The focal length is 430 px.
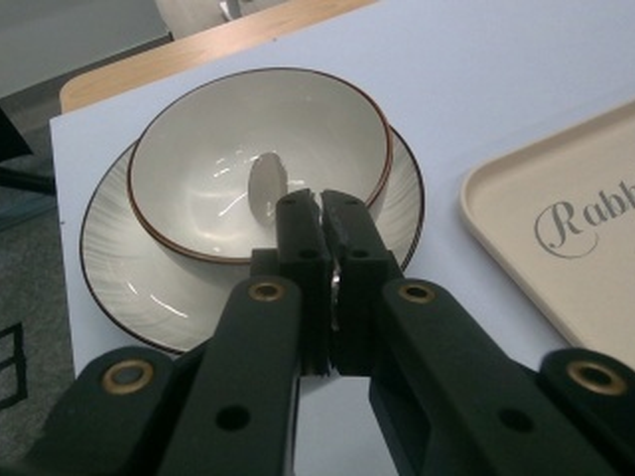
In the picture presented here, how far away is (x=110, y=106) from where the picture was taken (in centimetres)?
34.1

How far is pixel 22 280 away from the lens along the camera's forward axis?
42.78 inches

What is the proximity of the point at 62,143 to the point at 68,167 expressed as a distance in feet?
0.101

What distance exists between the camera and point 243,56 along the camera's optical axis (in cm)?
36.5

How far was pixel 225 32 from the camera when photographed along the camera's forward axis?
43.4cm

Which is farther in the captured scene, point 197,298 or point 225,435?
point 197,298

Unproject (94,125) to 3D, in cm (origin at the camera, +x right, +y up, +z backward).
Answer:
(-17.6, 8.8, -32.7)

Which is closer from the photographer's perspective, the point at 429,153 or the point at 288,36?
the point at 429,153

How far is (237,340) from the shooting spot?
6.5cm

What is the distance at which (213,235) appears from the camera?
0.219m

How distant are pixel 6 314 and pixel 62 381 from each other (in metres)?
0.274

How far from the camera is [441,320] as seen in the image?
72 mm

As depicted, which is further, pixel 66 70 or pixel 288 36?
pixel 66 70

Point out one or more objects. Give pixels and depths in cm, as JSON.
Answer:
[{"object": "white spoon", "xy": [264, 183], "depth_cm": 21.7}, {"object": "ribbed white plate", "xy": [126, 268], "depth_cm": 21.8}, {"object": "white bowl", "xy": [195, 169], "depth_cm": 21.8}]

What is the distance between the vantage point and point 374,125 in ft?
0.634

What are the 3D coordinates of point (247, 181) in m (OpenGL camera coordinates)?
(-0.038, 0.030, -0.229)

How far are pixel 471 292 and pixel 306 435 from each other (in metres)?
0.103

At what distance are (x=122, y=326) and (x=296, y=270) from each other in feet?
0.445
